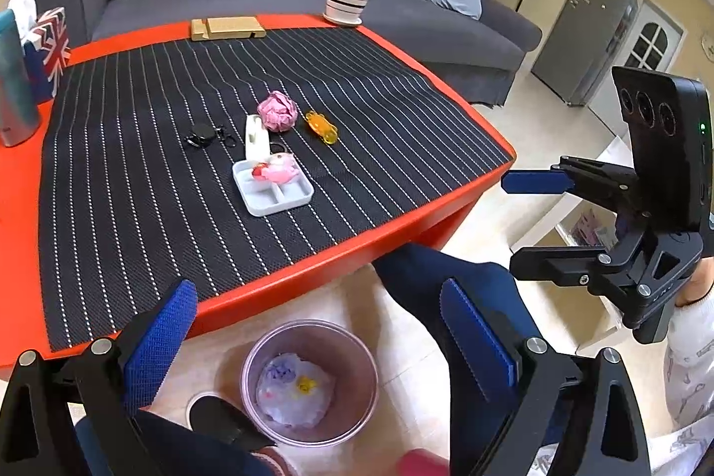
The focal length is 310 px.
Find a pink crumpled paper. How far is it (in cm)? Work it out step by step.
Location: (277, 110)
Edges: (263, 127), (292, 100)
Size in the image = √((292 − 263)² + (127 − 100)²) = 40 px
True size ≈ 4.1 cm
Distance = focal length × true size / size in the image = 310 × 4.1 / 40 = 31.8 cm
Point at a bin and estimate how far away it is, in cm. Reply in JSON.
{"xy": [309, 381], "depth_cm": 53.7}
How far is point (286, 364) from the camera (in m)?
0.552
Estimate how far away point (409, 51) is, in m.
0.993
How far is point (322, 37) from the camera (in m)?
0.523
